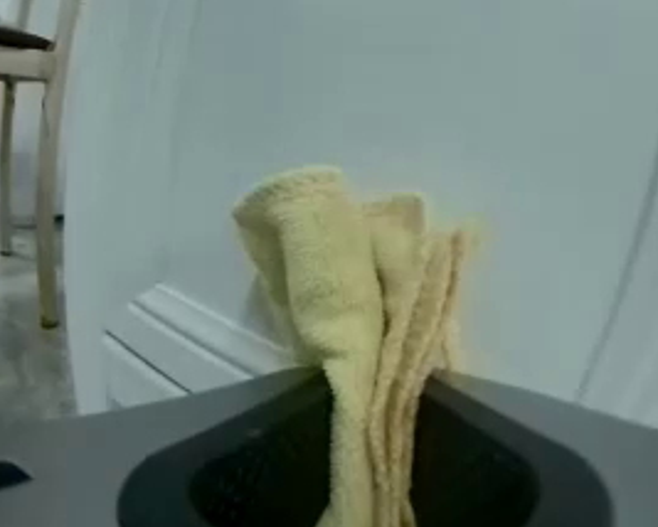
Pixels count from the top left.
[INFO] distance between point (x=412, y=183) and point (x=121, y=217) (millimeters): 163
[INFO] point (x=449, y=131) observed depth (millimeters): 108
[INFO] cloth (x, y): (x=361, y=313)
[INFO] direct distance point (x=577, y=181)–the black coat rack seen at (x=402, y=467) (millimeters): no black coat rack in this image
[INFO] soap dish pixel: no soap dish visible
